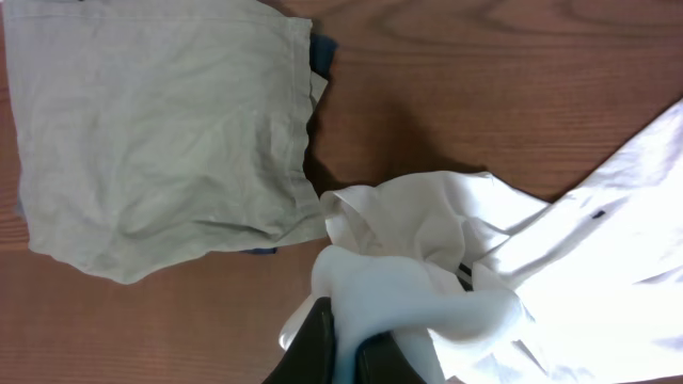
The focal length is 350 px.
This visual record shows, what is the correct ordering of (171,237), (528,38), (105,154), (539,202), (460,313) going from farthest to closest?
1. (528,38)
2. (539,202)
3. (105,154)
4. (171,237)
5. (460,313)

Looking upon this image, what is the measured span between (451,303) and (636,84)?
1.301ft

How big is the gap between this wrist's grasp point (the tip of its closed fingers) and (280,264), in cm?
28.4

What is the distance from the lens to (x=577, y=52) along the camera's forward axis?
0.363m

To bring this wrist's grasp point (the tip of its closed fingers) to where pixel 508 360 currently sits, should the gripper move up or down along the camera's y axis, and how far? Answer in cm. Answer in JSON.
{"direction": "down", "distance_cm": 12.1}

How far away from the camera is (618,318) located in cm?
31.5

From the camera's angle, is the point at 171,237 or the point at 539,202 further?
the point at 539,202

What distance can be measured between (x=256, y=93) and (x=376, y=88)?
0.469ft

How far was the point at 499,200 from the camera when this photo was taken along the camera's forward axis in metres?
0.342

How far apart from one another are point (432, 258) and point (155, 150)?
0.901ft

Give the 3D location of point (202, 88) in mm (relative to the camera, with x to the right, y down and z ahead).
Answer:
(-128, -94, 311)

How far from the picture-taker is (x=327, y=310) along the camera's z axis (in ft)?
0.271

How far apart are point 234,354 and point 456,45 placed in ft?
1.347

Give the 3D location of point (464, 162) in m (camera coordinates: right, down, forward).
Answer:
(0.126, -0.031, 0.360)

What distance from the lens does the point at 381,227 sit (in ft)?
1.094

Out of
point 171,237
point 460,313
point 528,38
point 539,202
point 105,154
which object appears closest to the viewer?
point 460,313

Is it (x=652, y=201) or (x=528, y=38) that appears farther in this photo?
(x=528, y=38)

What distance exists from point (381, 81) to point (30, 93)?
33.9cm

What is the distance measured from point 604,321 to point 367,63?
35.0 cm

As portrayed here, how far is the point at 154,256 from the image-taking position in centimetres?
28.6

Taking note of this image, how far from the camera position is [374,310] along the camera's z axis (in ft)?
0.265

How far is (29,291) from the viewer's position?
403 mm

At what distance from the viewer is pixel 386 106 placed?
1.256 feet

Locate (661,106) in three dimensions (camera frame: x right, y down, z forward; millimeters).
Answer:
(316, -86, 342)

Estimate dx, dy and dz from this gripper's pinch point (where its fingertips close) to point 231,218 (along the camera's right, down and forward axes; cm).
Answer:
(-9.5, -1.2, 20.0)

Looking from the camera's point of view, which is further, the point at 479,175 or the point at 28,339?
the point at 28,339

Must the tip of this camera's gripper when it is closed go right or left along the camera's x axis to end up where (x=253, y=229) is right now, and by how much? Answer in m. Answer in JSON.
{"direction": "left", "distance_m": 0.075}
